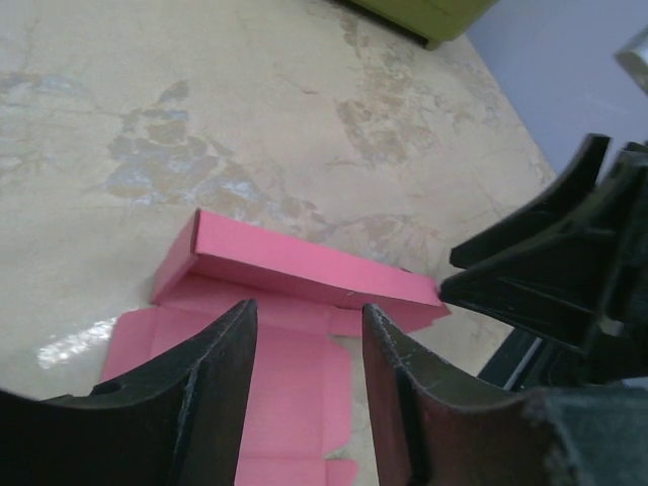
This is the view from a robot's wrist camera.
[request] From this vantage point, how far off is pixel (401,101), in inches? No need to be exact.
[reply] 18 inches.
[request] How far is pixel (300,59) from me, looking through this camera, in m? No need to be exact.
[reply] 0.39 metres.
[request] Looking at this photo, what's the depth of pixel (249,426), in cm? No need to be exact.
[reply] 24 centimetres.
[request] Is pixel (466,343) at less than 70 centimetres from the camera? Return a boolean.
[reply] True
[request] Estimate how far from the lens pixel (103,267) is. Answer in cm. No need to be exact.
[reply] 23 centimetres.
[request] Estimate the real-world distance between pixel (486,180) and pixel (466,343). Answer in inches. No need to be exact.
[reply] 9 inches.
